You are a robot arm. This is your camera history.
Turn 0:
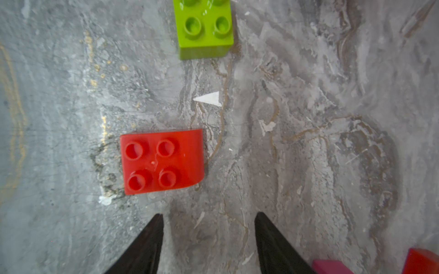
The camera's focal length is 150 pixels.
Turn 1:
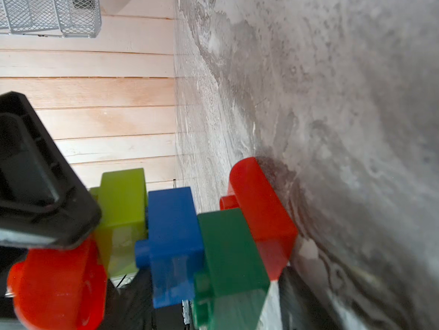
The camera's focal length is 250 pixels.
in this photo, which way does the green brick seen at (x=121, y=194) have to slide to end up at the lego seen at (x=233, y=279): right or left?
right
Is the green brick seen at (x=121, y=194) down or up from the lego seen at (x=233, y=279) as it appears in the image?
up
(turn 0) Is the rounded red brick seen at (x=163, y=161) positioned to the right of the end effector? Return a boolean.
false
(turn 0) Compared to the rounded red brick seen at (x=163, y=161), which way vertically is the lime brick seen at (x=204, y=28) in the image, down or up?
up
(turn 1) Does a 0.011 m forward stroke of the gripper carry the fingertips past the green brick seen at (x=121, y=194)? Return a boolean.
false
